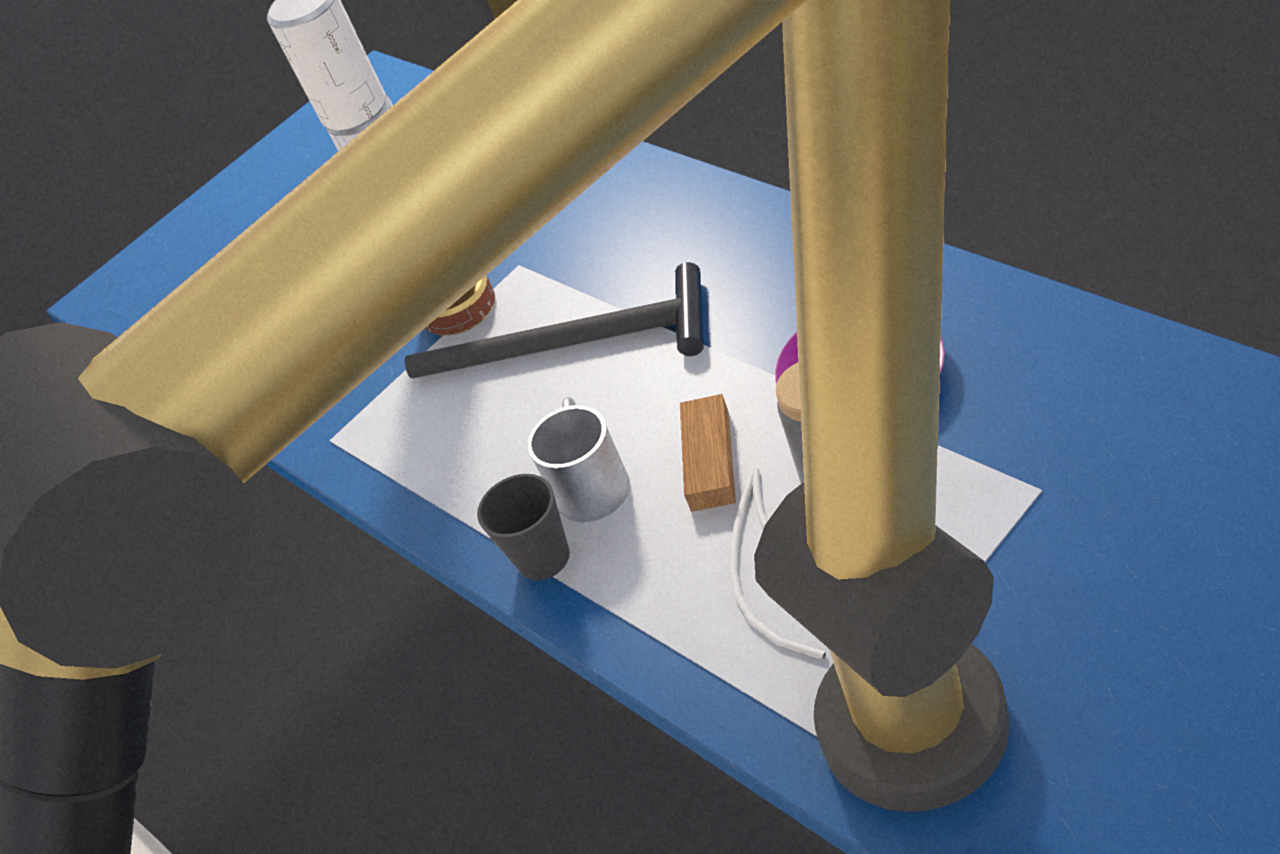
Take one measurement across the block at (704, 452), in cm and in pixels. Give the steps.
True size ~ 4.4 cm
Edges: (682, 454), (731, 450)
Apparent size = sqrt((731 - 682)**2 + (454 - 450)**2) = 49 px
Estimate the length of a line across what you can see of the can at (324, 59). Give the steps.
True size ~ 6.4 cm
Edges: (296, 74), (359, 42)
Apparent size = sqrt((359 - 296)**2 + (74 - 42)**2) = 71 px
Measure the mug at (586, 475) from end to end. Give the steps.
True size ~ 10.6 cm
Edges: (554, 411), (606, 515)
Apparent size = sqrt((606 - 554)**2 + (515 - 411)**2) = 116 px
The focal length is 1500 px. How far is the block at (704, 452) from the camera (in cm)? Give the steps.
Distance from the camera = focal length * true size / apparent size = 1500 * 4.4 / 49 = 134.7 cm
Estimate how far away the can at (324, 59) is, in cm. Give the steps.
Distance from the camera = focal length * true size / apparent size = 1500 * 6.4 / 71 = 135.2 cm
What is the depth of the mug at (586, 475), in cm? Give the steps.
Distance from the camera = focal length * true size / apparent size = 1500 * 10.6 / 116 = 137.1 cm
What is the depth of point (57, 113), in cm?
403.4
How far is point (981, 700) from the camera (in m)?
1.089
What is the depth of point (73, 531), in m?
0.595
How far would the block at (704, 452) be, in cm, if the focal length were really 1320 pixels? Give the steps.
Distance from the camera = focal length * true size / apparent size = 1320 * 4.4 / 49 = 118.5 cm
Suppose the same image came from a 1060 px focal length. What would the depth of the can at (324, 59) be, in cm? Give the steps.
Distance from the camera = focal length * true size / apparent size = 1060 * 6.4 / 71 = 95.5 cm
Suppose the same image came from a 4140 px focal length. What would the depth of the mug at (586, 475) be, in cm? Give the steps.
Distance from the camera = focal length * true size / apparent size = 4140 * 10.6 / 116 = 378.3 cm
